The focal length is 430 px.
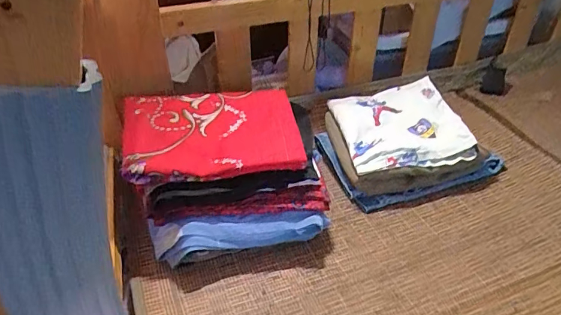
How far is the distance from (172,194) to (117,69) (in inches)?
15.98

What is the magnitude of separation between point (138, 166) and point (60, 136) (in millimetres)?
314

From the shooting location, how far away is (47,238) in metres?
0.28

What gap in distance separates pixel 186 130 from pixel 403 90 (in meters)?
0.43

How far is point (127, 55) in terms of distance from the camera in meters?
0.81

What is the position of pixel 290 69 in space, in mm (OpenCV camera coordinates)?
(20, -175, 852)

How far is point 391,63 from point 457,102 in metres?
0.17

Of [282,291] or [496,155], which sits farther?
[496,155]

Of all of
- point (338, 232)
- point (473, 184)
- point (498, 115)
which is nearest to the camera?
point (338, 232)

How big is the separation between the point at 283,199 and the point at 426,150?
0.26 m

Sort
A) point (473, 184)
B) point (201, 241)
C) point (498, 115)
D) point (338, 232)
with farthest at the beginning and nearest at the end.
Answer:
point (498, 115) > point (473, 184) > point (338, 232) > point (201, 241)

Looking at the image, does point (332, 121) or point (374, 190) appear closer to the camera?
point (374, 190)

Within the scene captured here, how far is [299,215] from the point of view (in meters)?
0.61

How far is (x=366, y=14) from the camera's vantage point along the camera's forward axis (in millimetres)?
835

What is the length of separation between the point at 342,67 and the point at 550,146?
438 mm

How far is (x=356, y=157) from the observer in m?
0.70

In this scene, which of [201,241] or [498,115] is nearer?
[201,241]

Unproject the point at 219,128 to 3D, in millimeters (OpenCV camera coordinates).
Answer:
(-91, -43, 637)

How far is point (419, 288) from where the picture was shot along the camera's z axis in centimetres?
59.6

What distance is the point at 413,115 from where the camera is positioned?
772 millimetres

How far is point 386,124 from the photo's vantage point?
0.76 m

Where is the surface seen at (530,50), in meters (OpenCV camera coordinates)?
(0.589, -0.253, 1.013)

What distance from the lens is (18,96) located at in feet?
0.70
